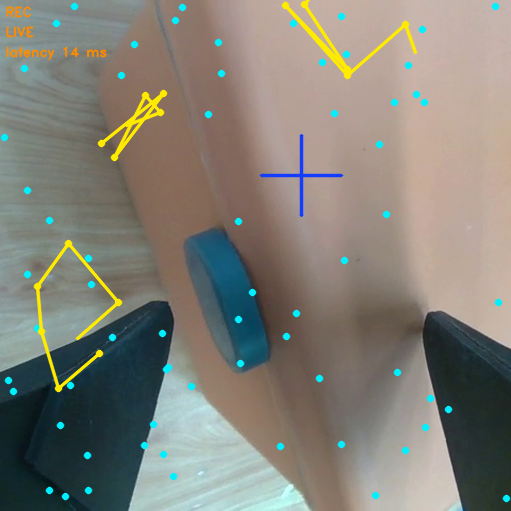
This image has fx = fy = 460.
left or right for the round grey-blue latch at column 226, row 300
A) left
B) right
A)

